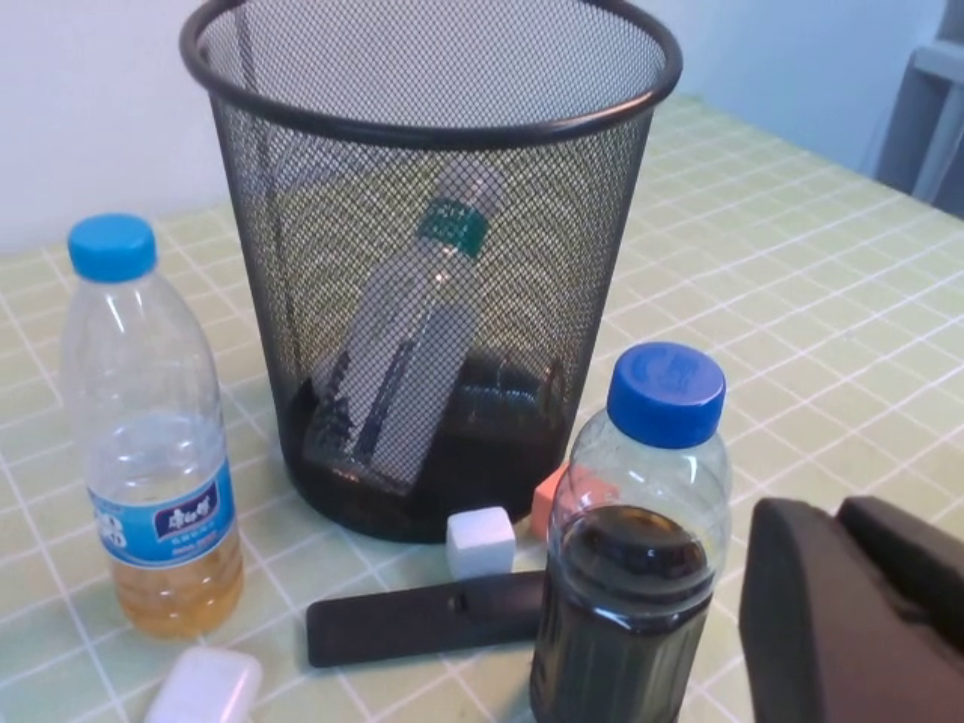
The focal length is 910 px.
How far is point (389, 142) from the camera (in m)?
0.354
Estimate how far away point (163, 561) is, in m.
0.429
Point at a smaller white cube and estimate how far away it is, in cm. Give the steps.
Pixel: (482, 541)
Edges: (446, 548), (513, 537)
Size in the image = √((513 - 446)² + (548 - 537)²) = 68 px
Physical size ≈ 3.7 cm
Distance = focal length × physical size / size in the image = 910 × 3.7 / 68 = 49.5 cm
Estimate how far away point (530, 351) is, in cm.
45.0
